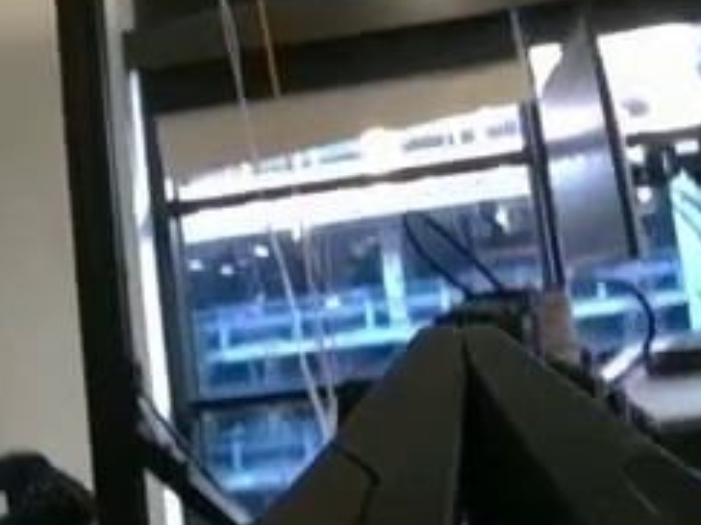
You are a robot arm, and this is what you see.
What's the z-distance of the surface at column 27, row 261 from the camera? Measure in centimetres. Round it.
Looks like 355 cm.
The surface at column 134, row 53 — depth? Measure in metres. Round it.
It's about 4.20 m away.
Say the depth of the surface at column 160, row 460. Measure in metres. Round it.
Looks like 0.82 m.
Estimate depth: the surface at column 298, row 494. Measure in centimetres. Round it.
7 cm or so.
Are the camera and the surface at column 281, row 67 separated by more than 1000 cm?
no
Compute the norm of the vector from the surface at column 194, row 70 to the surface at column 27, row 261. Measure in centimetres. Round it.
Around 119 cm.
